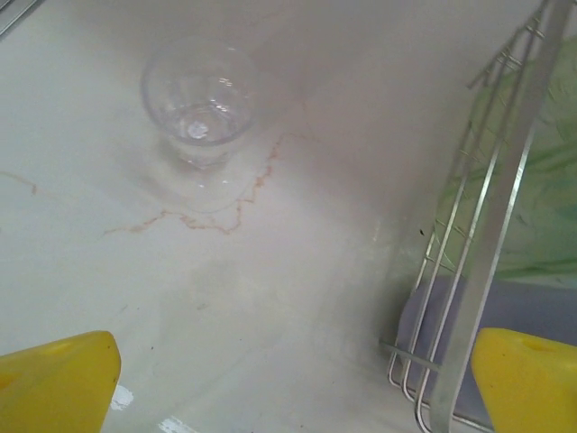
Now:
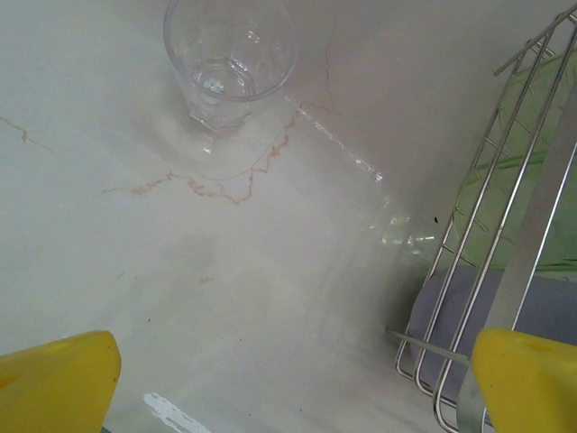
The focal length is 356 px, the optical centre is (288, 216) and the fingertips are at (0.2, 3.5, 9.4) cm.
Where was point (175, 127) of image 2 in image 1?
[166, 169]
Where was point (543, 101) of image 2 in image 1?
[504, 111]
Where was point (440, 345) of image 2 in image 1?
[420, 355]
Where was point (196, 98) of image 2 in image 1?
[179, 143]
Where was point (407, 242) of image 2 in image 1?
[395, 256]
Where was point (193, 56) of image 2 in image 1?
[177, 104]
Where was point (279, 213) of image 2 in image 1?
[269, 239]
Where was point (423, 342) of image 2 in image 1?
[407, 353]
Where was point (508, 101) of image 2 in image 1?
[478, 113]
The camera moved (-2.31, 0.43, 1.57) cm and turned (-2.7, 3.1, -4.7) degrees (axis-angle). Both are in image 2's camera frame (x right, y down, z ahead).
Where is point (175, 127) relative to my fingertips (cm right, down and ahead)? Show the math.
Same point in image 1: (166, 169)
Lens distortion: small
Without the rotation = (166, 169) rotated by (2.7, -3.1, 4.7) degrees = (148, 140)
Shift in x = 148 - 175 = -27 px
Pixels from centre = 148 - 288 = -140 px
Depth = (focal length · move right - pixels from centre · move ahead) / shift = (356 · (-2.31) - (-140) · 1.57) / (-27) = (-822.36 - (-219.8)) / (-27) = -602.56 / (-27) = 22.3 cm
Right of the camera = (x - centre x) · depth / focal length = (175 - 288) · 22.3 / 356 = -7.1 cm
Down from the camera = (y - centre y) · depth / focal length = (127 - 216) · 22.3 / 356 = -5.6 cm
From the fingertips = (right, down, depth) - fingertips = (-7.1, -5.6, 22.3) - (0.2, 3.5, 9.4) = (-7.3, -9.1, 12.9) cm
If I closed now, would that point be between the fingertips? no
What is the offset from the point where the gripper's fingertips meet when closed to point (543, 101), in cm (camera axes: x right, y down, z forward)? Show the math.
Same point in image 1: (504, 111)
Lens distortion: small
Without the rotation = (504, 111) rotated by (2.7, -3.1, 4.7) degrees = (489, 113)
Shift in x = 489 - 543 = -54 px
Pixels from centre = 489 - 288 = 201 px
Depth = (focal length · move right - pixels from centre · move ahead) / shift = (356 · (-2.31) - 201 · 1.57) / (-54) = (-822.36 - 315.57) / (-54) = -1137.93 / (-54) = 21.1 cm
Right of the camera ≈ 15.3 cm
Down from the camera ≈ -6.9 cm
From the fingertips = (right, down, depth) - fingertips = (15.3, -6.9, 21.1) - (0.2, 3.5, 9.4) = (15.1, -10.4, 11.7) cm
If I closed now, would that point be between the fingertips? no
